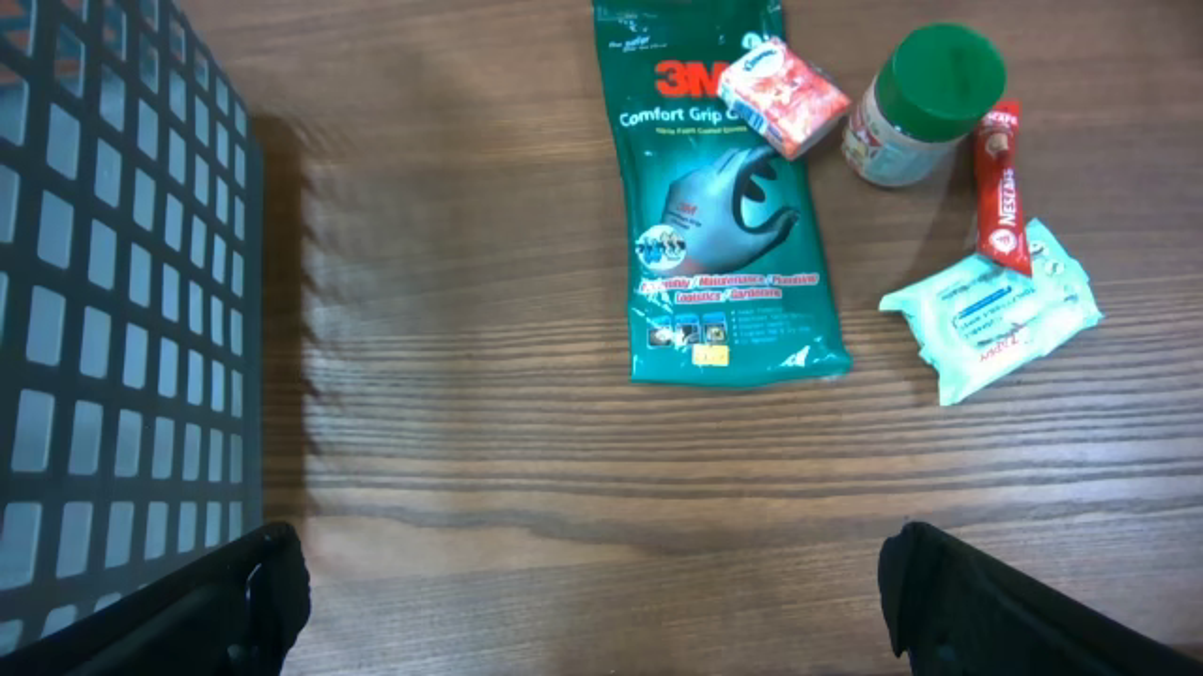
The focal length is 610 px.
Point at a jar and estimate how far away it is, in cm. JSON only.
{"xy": [937, 85], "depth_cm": 34.6}
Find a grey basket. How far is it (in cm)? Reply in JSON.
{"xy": [132, 158], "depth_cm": 26.4}
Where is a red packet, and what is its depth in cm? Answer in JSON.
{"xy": [1000, 207], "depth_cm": 38.2}
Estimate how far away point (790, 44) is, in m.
0.455
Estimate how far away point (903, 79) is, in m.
0.348
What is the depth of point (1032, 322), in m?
0.369
